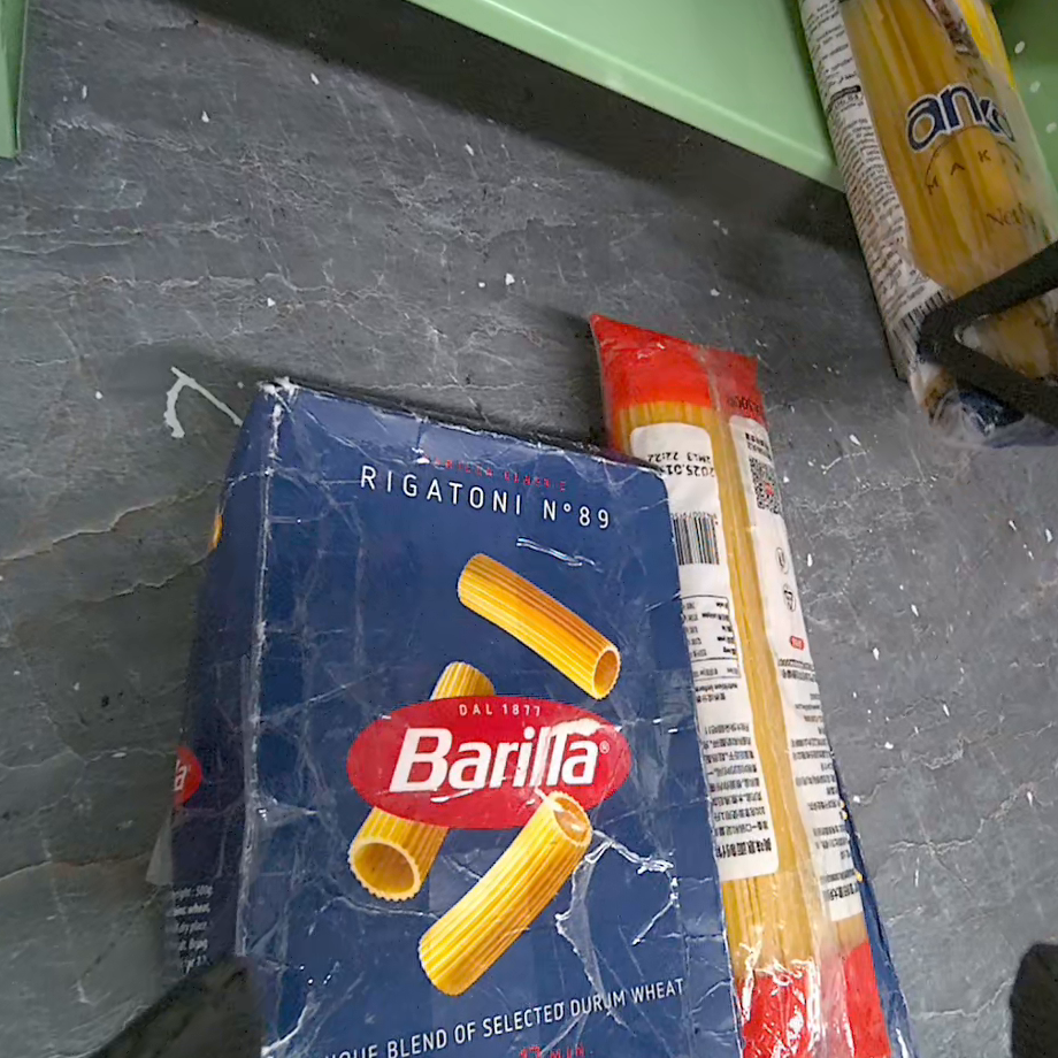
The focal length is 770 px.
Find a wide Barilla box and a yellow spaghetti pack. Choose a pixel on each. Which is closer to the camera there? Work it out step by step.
Wide Barilla box: at (445, 859), depth ≈ 20.9 cm
Yellow spaghetti pack: at (935, 145), depth ≈ 29.3 cm
Compare the depths: 20.9 < 29.3
Answer: wide Barilla box
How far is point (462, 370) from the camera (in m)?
0.338
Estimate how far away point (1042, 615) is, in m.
0.542
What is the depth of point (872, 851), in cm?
38.0
